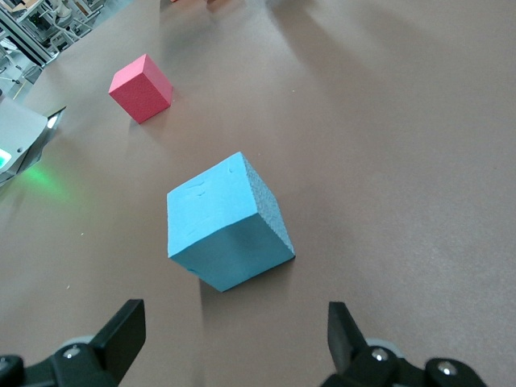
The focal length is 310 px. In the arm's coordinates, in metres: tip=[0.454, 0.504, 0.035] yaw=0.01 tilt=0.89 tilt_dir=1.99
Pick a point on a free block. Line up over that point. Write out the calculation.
Free block: at (227, 222)
Where the gripper would land: (275, 330)
Gap right in the picture: about -0.002 m
Gap up in the picture: about 0.046 m
Picture right, in the arm's axes = (cos(yaw), sin(yaw)) = (cos(0.01), sin(0.01)) = (1.000, 0.010)
Picture up, in the arm's axes = (-sin(yaw), cos(yaw)) = (-0.010, 1.000)
Move = gap right * picture right + gap up * picture up = -0.002 * (1.000, 0.010) + 0.046 * (-0.010, 1.000) = (-0.002, 0.046) m
New position = tip + move = (0.454, 0.504) + (-0.002, 0.046) = (0.452, 0.550) m
Length of the move = sqrt((-0.002)^2 + 0.046^2) = 0.046 m
Lined up already (within 0.02 m)? 0.046 >= 0.02, so no
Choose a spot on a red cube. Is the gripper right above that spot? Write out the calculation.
Red cube: at (142, 89)
Where the gripper would land: (275, 330)
Gap right in the picture: about -0.166 m
Gap up in the picture: about 0.331 m
Picture right, in the arm's axes = (cos(yaw), sin(yaw)) = (cos(0.01), sin(0.01)) = (1.000, 0.010)
Picture up, in the arm's axes = (-sin(yaw), cos(yaw)) = (-0.010, 1.000)
Move = gap right * picture right + gap up * picture up = -0.166 * (1.000, 0.010) + 0.331 * (-0.010, 1.000) = (-0.169, 0.329) m
New position = tip + move = (0.454, 0.504) + (-0.169, 0.329) = (0.285, 0.833) m
Length of the move = sqrt((-0.169)^2 + 0.329^2) = 0.370 m
Lined up (within 0.02 m)? 0.370 >= 0.02, so no
